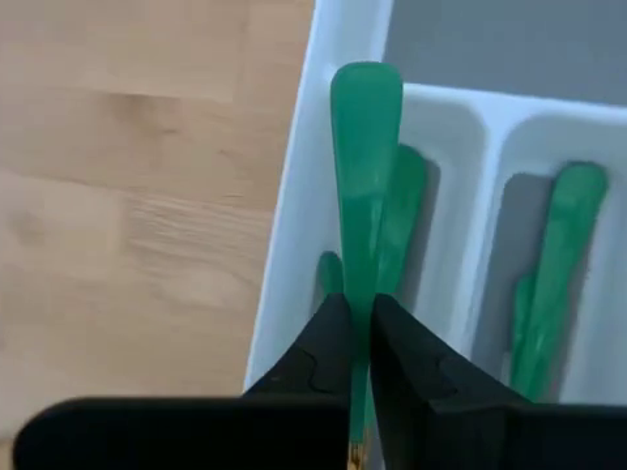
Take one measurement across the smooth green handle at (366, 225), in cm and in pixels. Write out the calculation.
True span ≈ 7.8 cm
Edges: (366, 63), (366, 391)
Span in the image = 391 - 63 = 328 px
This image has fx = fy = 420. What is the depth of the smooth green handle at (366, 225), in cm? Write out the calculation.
Depth = focal length * true span / span in the image = 420 * 7.8 / 328 = 10.0 cm
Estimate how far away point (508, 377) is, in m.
0.158
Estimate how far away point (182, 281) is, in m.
0.197
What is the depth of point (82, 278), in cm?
20.8
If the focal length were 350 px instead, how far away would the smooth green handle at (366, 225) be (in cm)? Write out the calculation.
Depth = focal length * true span / span in the image = 350 * 7.8 / 328 = 8.3 cm
